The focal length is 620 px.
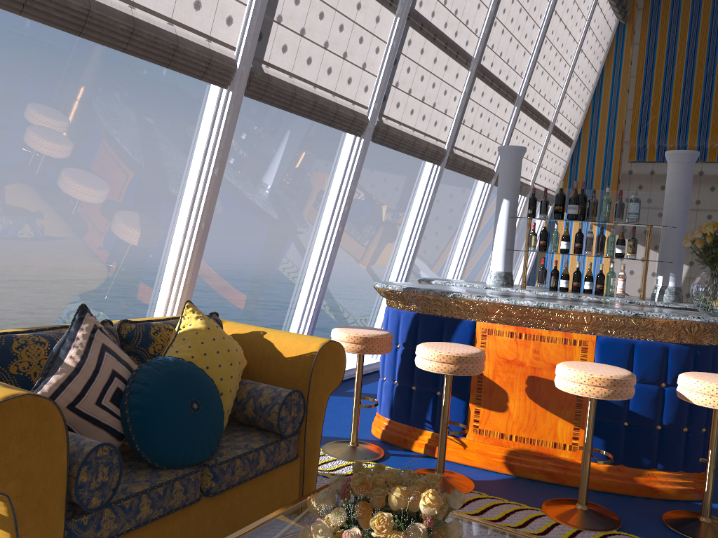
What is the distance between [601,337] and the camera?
360 cm

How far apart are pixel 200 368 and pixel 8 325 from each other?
21543 millimetres

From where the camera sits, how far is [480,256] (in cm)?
3083

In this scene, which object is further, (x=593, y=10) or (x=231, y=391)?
(x=593, y=10)

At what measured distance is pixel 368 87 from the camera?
4786 millimetres

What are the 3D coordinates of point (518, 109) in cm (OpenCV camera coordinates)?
(174, -198, 741)

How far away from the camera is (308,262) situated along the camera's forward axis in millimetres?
26183

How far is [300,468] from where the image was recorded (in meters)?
2.94

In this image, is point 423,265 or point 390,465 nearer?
point 390,465

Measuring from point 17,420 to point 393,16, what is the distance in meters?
4.02

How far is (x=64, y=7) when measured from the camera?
8.75 ft

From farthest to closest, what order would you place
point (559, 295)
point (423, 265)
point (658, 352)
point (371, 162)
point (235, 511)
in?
point (423, 265), point (371, 162), point (559, 295), point (658, 352), point (235, 511)

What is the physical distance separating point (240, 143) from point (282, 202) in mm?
2795

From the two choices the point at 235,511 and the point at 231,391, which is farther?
the point at 231,391

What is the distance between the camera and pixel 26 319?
2115 cm

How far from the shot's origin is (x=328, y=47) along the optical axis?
424 cm

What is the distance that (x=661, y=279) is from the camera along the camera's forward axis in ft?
15.4

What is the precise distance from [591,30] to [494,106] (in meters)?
2.99

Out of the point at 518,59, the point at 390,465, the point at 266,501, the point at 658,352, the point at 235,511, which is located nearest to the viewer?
the point at 235,511

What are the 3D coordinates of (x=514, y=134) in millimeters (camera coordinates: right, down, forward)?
(1747, -1744, 7659)

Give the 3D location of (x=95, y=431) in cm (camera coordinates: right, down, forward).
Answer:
(-98, 56, 221)

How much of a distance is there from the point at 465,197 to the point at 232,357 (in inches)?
1090

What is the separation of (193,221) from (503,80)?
4370 mm
